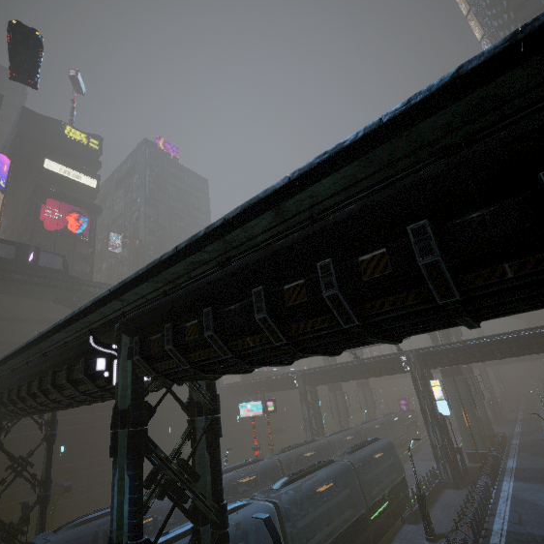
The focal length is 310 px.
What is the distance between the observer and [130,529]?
22.4 ft

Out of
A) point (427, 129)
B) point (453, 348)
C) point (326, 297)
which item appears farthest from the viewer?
point (453, 348)

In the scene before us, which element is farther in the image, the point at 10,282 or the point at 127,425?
the point at 10,282

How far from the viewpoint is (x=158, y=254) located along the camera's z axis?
55902 mm

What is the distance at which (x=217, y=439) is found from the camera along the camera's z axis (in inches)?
368

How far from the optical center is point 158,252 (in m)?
56.0

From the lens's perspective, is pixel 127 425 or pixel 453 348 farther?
pixel 453 348

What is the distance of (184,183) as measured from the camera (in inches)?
2806

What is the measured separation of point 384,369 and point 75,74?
6966 centimetres

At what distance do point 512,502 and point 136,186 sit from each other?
6814 centimetres

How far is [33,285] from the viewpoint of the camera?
3095cm

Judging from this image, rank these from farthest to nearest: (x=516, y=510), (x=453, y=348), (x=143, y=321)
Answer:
1. (x=453, y=348)
2. (x=516, y=510)
3. (x=143, y=321)

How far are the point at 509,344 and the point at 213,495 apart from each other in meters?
28.8

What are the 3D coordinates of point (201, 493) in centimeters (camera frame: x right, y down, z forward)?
(-197, 617, 834)

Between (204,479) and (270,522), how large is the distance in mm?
2922

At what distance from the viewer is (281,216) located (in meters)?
5.12

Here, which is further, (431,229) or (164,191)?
(164,191)

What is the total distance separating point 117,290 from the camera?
701 cm

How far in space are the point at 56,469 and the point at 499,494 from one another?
37607 mm

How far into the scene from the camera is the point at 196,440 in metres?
8.90

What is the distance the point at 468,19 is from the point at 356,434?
80.0 metres

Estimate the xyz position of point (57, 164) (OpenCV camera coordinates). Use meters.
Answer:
(-33.05, -16.57, 46.87)

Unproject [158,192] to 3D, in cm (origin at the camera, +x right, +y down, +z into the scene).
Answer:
(-2269, -1580, 6115)
